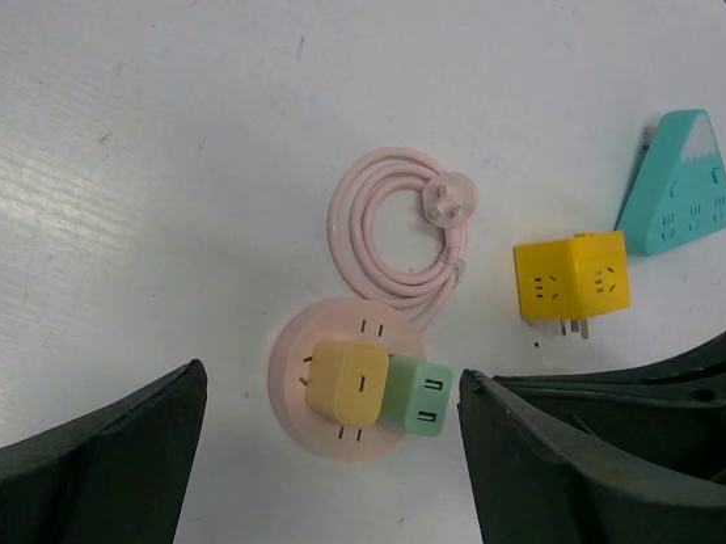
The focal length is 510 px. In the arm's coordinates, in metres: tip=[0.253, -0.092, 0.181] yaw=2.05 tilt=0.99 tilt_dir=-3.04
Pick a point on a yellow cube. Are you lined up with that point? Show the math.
Yellow cube: at (349, 372)
Where the gripper would land if lowered straight down: (199, 349)
Gap right in the image: about 0.059 m
Gap up in the image: about -0.009 m
Image right, in the arm's axes = (cos(yaw), sin(yaw)) = (cos(2.05), sin(2.05)) = (-0.461, 0.887)
Image up, in the arm's axes = (-sin(yaw), cos(yaw)) = (-0.887, -0.461)
Move = gap right * image right + gap up * image up = 0.059 * (-0.461, 0.887) + (-0.009) * (-0.887, -0.461) = (-0.019, 0.056) m
New position = tip + move = (0.253, -0.092) + (-0.019, 0.056) = (0.234, -0.036) m
Distance to move = sqrt((-0.019)^2 + 0.056^2) = 0.059 m
Lined up (within 0.02 m)? 0.059 >= 0.02, so no
